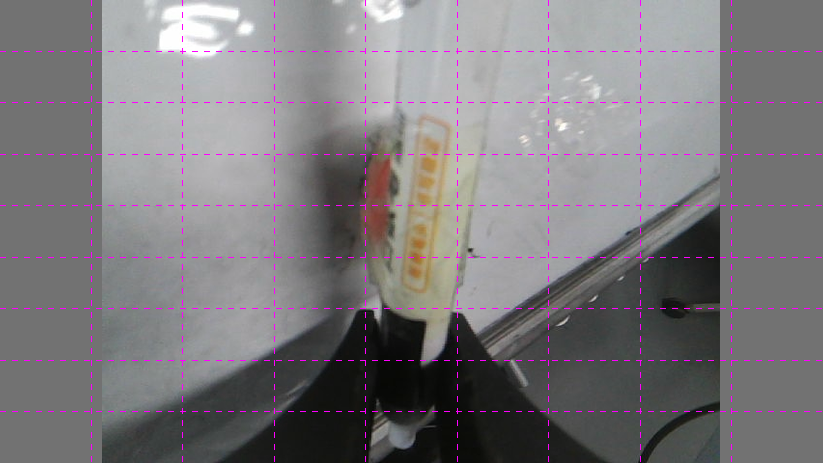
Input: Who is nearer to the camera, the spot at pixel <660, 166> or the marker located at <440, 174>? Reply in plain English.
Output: In this photo, of the spot at pixel <660, 166> and the marker located at <440, 174>, the one closer to the camera is the marker located at <440, 174>.
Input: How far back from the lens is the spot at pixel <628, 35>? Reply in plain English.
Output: Measured from the camera, the spot at pixel <628, 35> is 16.6 centimeters away.
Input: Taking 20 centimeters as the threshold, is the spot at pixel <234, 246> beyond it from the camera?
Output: No.
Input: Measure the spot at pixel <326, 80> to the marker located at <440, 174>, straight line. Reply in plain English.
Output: A string stretched from the spot at pixel <326, 80> to the marker located at <440, 174> would measure 4.5 centimeters.
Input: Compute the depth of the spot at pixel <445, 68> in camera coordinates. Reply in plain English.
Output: The spot at pixel <445, 68> appears at a camera distance of 7.0 centimeters.
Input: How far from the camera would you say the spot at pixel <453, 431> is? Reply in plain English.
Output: From the lens, the spot at pixel <453, 431> is about 8.6 centimeters away.
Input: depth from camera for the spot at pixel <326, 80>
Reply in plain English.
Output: The range from the camera to the spot at pixel <326, 80> is 10.7 centimeters.
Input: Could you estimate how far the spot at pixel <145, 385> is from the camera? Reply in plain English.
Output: The depth of the spot at pixel <145, 385> is 10.9 centimeters.
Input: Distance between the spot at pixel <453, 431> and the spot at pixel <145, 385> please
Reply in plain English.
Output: The segment joining the spot at pixel <453, 431> and the spot at pixel <145, 385> has a length of 7.2 centimeters.
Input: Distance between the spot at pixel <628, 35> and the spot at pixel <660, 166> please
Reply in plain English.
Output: The segment joining the spot at pixel <628, 35> and the spot at pixel <660, 166> has a length of 8.0 centimeters.
